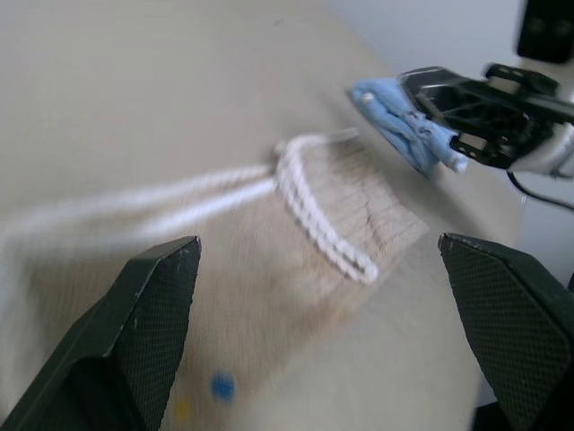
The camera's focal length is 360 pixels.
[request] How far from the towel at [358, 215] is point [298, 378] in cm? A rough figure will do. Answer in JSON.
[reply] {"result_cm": 15}
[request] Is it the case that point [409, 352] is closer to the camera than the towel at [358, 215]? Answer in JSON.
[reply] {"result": true}
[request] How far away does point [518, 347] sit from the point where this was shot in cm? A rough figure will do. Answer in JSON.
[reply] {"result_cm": 7}
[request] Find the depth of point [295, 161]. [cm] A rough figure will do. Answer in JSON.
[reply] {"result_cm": 26}
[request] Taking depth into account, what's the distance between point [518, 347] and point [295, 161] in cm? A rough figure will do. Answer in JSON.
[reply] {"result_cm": 21}
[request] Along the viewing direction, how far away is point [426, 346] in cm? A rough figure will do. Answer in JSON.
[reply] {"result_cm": 25}
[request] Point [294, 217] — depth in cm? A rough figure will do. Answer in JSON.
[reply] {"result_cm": 24}
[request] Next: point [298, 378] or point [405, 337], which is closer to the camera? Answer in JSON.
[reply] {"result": "point [298, 378]"}
